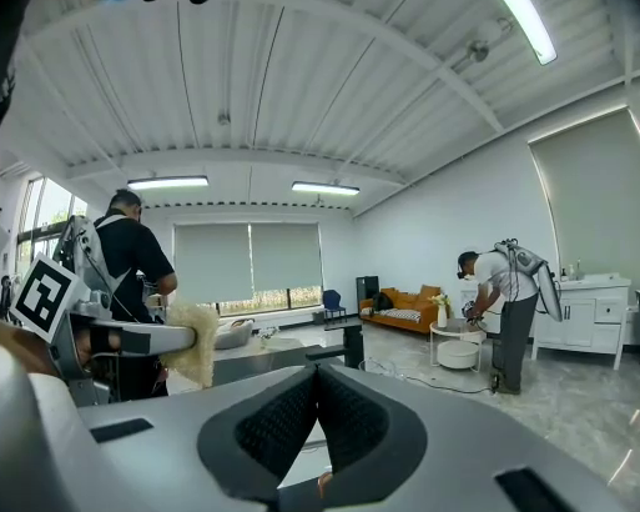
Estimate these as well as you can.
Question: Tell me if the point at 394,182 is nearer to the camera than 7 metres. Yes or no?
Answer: Yes.

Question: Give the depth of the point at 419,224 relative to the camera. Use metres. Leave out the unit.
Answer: 3.22

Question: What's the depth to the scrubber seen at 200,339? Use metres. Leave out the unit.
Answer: 0.17

